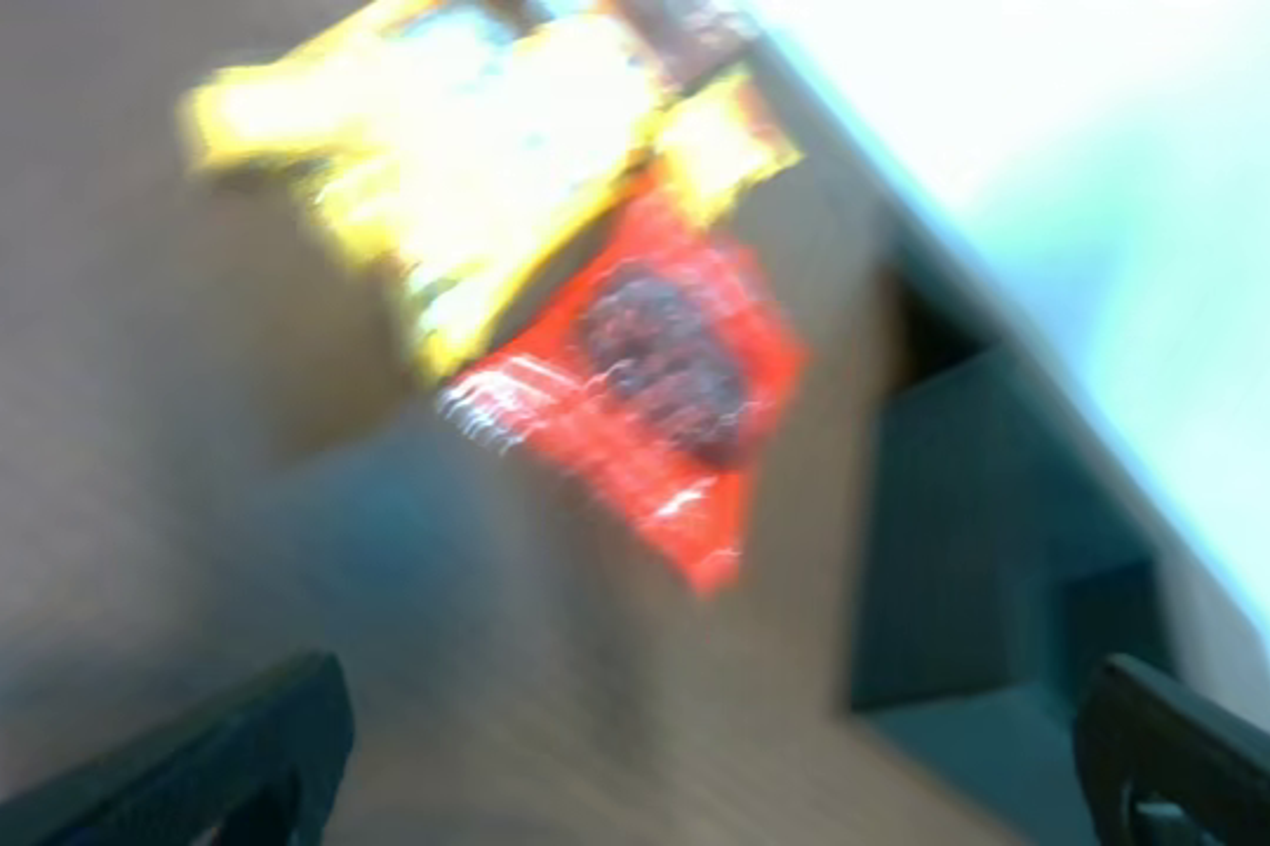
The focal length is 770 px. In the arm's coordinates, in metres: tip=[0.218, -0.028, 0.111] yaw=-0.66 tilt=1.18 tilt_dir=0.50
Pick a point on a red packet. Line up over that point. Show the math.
Red packet: pixel (640, 384)
Going straight down, the gripper lands at: (316, 776)
Error right in the image ~ 0.063 m
Error up in the image ~ 0.126 m
Image right, in the arm's axes = (cos(yaw), sin(yaw)) = (cos(-0.66), sin(-0.66)) = (0.790, -0.613)
Image up, in the arm's axes = (-sin(yaw), cos(yaw)) = (0.613, 0.790)
Move = error right * image right + error up * image up = 0.063 * (0.790, -0.613) + 0.126 * (0.613, 0.790) = (0.127, 0.061) m
New position = tip + move = (0.218, -0.028) + (0.127, 0.061) = (0.345, 0.033) m
Length of the move = sqrt(0.127**2 + 0.061**2) = 0.141 m
Lined up already (within 0.02 m)? 0.141 >= 0.02, so no
